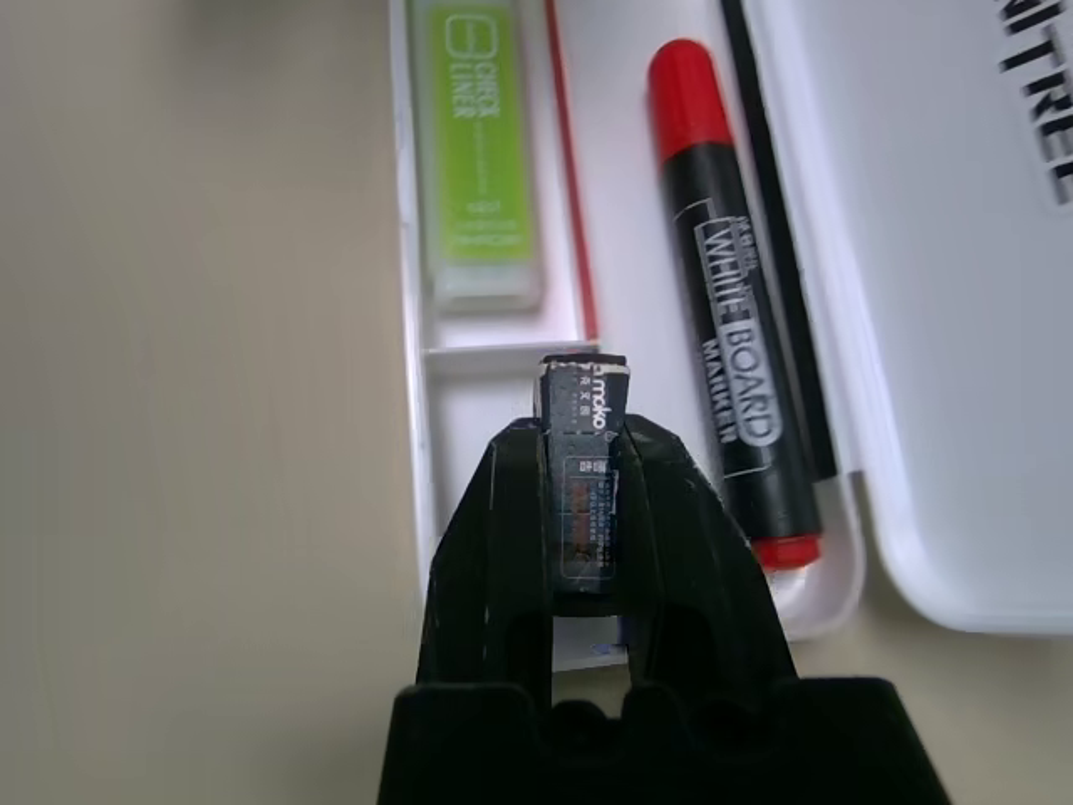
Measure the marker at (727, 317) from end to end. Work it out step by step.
Physical size ≈ 12.2 cm
Edge pixels: (666, 46), (785, 569)
Size in the image = √((785 - 666)² + (569 - 46)²) = 536 px
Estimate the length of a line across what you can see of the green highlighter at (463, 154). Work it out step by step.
Physical size ≈ 2.4 cm
Edge pixels: (420, 157), (527, 150)
Size in the image = √((527 - 420)² + (157 - 150)²) = 107 px
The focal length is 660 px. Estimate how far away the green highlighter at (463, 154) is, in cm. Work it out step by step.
Distance from the camera = focal length × physical size / size in the image = 660 × 2.4 / 107 = 14.8 cm
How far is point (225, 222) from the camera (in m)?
0.146
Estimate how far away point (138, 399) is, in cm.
13.4
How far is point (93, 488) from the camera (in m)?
0.129
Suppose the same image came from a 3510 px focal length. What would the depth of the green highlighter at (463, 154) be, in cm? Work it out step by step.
Distance from the camera = focal length × physical size / size in the image = 3510 × 2.4 / 107 = 78.7 cm
